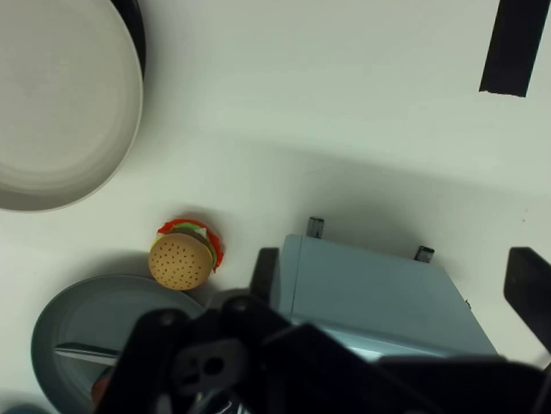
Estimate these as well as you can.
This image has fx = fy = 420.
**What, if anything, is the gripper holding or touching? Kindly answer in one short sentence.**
The gripper's jaws are open around part of the pale blue boxy object, but it is not clear whether they are touching it.

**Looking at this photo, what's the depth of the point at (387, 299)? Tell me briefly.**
It's about 37.2 centimeters away.

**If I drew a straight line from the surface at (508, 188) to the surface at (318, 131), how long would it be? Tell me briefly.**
That's roughly 23.2 centimeters.

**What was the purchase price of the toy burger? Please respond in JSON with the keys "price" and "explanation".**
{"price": null, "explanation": "The price cannot be determined from the photograph."}

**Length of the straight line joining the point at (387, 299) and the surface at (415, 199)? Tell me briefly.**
15.7 centimeters or so.

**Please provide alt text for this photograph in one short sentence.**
A view from above shows a toy burger, round dishes and a pale blue boxy object on a white surface, with dark gripper parts in the foreground.

